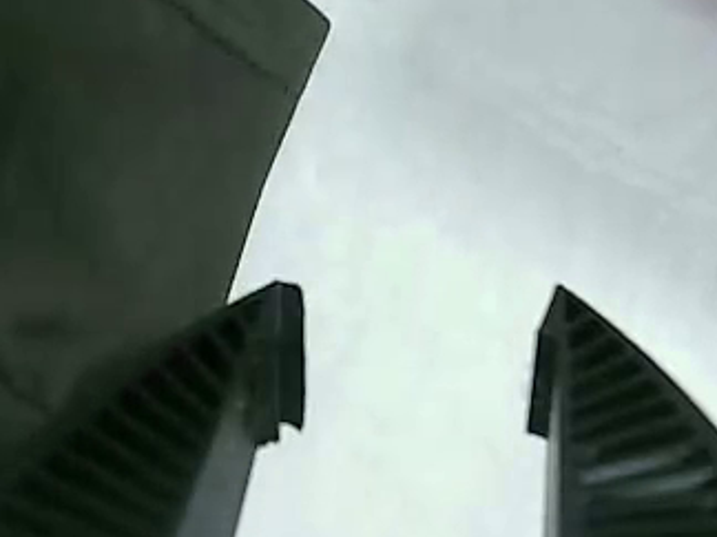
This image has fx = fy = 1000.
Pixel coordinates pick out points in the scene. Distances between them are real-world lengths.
> So how far is the spot at pixel (483, 193) from the spot at pixel (122, 9)?
3.5 inches
> Could you tell me how far apart the spot at pixel (153, 396) and the spot at pixel (430, 312) really are?
4.7 inches
> Estimate depth: the spot at pixel (715, 191).
9.5 inches
> i need the depth for the spot at pixel (122, 9)
7.3 inches
> Tell me the distance from the viewpoint to the spot at pixel (430, 312).
8.8 inches
> Please identify which of the spot at pixel (483, 193) and the spot at pixel (153, 396) is nearest the camera.
the spot at pixel (153, 396)
> Could you tell me how far apart the spot at pixel (715, 191) and the spot at pixel (366, 93) really are?
3.5 inches
